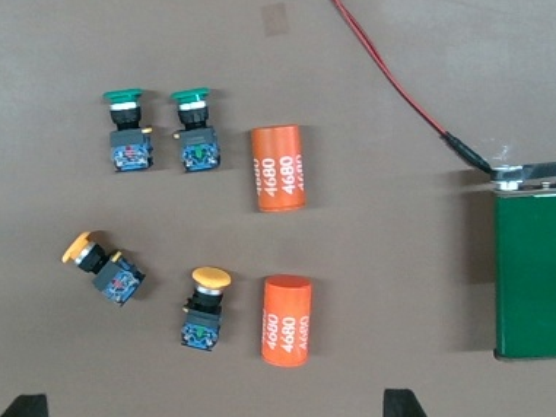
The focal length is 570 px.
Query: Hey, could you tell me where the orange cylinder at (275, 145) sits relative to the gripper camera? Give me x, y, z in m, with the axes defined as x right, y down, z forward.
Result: (0.018, -0.043, 0.526)
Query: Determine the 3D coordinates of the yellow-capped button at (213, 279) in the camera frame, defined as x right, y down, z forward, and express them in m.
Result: (-0.042, 0.087, 0.563)
